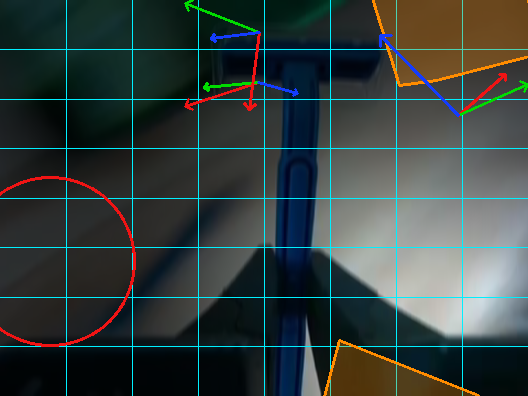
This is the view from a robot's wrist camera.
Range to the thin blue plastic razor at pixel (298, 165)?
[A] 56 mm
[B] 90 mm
[B] 90 mm
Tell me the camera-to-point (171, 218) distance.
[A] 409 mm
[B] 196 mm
[B] 196 mm
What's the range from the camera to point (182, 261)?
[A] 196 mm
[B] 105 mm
[A] 196 mm
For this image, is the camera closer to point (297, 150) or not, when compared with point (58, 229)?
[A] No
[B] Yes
[B] Yes
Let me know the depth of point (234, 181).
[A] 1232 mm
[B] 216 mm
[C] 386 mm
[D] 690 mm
[B] 216 mm
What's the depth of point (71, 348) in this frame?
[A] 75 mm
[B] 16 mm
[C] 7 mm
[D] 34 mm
[D] 34 mm
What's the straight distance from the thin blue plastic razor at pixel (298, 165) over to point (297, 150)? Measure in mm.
4 mm
